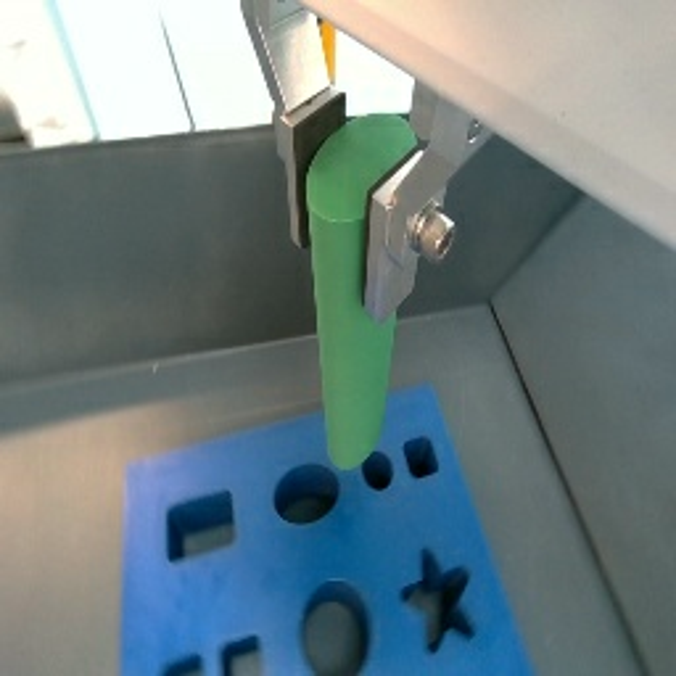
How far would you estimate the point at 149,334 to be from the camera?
364mm

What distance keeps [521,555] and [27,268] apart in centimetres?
41.6

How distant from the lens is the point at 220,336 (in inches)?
15.03

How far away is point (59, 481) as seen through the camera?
32.3 cm

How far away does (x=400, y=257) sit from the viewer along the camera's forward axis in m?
0.123

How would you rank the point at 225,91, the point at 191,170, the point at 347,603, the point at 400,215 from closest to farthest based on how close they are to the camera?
1. the point at 400,215
2. the point at 347,603
3. the point at 191,170
4. the point at 225,91

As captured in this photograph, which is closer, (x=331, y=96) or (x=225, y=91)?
(x=331, y=96)

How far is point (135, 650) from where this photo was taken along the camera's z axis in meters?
0.233

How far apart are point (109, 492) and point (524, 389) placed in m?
0.367

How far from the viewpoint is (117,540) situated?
0.306 m

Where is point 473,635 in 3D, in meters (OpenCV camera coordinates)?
(0.087, 0.135, 0.247)

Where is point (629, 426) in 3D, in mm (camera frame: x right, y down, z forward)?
(234, 52, 319)

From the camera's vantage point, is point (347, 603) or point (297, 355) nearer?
point (347, 603)

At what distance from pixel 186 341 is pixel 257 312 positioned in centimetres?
6.8

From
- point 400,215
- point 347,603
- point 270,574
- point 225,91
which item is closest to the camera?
point 400,215

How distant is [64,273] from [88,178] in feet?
0.216

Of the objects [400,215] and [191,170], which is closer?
[400,215]

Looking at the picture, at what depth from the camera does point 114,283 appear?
13.24 inches

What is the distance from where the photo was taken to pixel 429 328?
415 millimetres

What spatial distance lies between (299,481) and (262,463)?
0.032 meters

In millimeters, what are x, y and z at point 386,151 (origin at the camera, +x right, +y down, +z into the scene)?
(18, -45, 133)

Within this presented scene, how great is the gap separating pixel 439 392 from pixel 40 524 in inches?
13.20

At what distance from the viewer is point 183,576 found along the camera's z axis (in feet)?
0.827
